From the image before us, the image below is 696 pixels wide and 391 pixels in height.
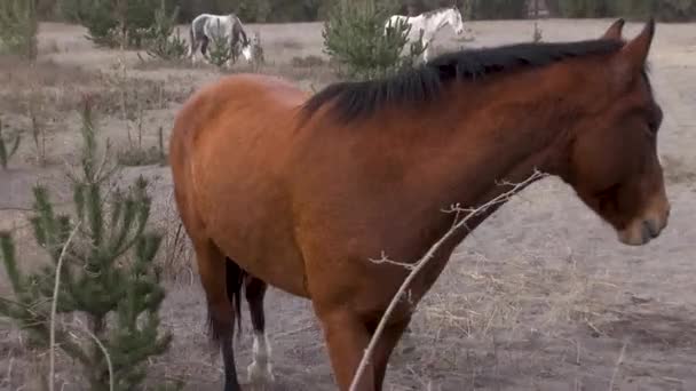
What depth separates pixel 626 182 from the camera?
3.10 m

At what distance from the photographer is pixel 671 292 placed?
6.43 meters

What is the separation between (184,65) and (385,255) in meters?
17.2

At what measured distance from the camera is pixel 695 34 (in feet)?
92.0

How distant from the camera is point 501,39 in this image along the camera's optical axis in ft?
93.1

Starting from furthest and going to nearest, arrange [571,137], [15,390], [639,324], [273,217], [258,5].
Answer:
1. [258,5]
2. [639,324]
3. [15,390]
4. [273,217]
5. [571,137]

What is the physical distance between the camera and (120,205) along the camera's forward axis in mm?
3980

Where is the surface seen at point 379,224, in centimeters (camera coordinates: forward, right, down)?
(323, 10, 9)

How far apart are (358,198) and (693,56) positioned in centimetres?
1991

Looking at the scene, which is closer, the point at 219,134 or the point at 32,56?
the point at 219,134

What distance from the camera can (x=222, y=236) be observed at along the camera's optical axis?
13.5ft

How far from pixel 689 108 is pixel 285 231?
473 inches

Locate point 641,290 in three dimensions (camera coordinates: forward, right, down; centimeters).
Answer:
(646, 188, 61)

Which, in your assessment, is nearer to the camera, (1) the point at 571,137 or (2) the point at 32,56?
(1) the point at 571,137

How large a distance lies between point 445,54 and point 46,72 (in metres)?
15.1

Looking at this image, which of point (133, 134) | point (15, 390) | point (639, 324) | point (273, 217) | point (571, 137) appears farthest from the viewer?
point (133, 134)

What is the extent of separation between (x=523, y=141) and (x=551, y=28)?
99.0 ft

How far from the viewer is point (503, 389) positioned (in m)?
4.83

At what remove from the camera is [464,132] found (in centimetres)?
322

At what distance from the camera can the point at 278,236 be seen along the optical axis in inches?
144

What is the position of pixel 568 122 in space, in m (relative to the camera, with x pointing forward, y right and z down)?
(3.09, 0.68, -0.22)

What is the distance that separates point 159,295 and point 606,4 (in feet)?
121

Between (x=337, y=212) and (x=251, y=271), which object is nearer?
(x=337, y=212)
